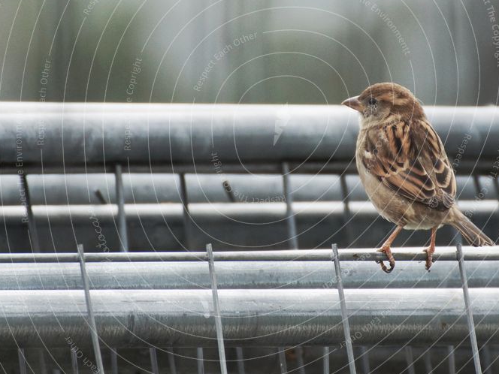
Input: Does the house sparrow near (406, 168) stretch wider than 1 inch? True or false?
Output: True.
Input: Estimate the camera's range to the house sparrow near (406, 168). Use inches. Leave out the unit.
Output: 27.1
